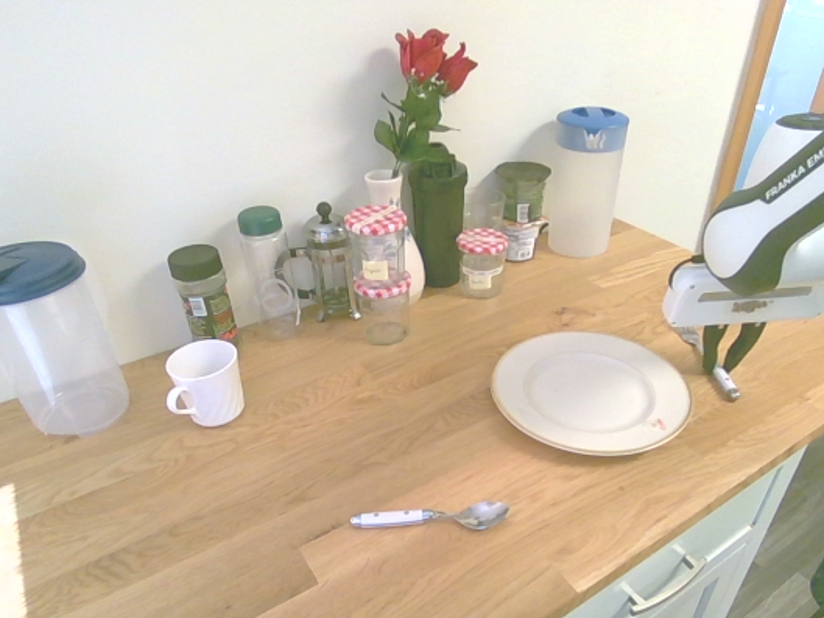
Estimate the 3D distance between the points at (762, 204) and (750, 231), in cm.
2.4
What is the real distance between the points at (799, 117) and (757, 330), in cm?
27.2
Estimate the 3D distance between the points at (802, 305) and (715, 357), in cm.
11.8
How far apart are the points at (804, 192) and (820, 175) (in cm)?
1.8
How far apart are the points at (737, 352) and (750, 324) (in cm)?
5.1
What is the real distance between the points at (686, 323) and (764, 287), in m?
0.198
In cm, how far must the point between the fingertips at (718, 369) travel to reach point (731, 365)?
1.7
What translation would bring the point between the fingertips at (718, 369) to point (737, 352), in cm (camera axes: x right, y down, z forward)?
1.1, -2.3, -3.0
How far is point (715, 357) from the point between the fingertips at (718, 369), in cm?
3.9
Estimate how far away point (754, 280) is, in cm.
55.8
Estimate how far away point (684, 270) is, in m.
0.722
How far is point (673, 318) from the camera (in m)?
0.753
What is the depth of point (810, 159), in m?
0.477
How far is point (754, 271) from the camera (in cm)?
55.1
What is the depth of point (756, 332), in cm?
78.3
